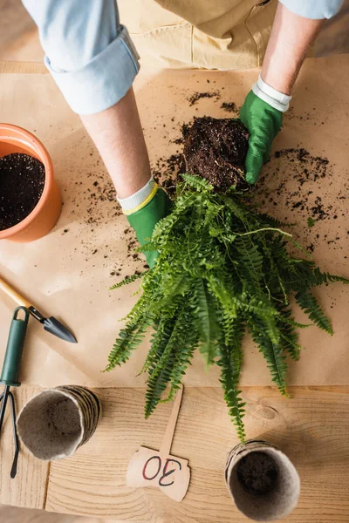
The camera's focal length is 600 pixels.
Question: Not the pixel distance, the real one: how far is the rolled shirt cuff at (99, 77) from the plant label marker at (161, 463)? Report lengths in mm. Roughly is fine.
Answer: 634

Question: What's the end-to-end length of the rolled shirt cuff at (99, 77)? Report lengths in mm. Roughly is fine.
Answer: 112

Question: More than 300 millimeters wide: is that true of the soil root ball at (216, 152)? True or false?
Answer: False

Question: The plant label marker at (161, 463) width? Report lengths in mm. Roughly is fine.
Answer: 100

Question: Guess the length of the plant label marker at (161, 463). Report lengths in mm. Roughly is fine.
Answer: 178

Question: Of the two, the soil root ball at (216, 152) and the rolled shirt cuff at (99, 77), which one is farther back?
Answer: soil root ball

